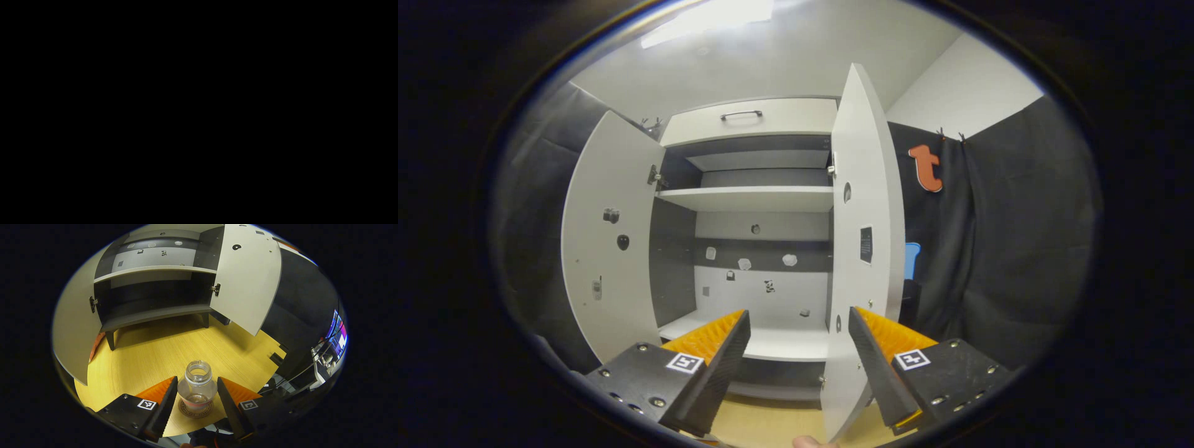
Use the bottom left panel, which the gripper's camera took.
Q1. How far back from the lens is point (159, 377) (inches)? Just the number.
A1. 9.6

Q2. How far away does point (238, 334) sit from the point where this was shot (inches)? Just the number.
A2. 17.5

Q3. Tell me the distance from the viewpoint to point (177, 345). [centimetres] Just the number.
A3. 35.7

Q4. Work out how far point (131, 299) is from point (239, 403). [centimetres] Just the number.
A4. 63.2

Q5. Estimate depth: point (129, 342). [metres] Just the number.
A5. 0.339

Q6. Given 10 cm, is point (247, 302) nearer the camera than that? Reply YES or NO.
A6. NO

